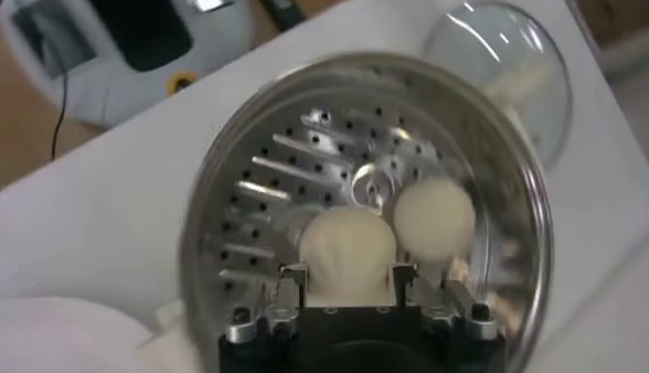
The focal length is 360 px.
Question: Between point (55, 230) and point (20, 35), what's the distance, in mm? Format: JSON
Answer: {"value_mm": 730}

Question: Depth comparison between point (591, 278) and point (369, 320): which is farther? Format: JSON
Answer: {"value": "point (591, 278)"}

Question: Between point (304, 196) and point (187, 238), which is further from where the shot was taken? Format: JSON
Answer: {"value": "point (304, 196)"}

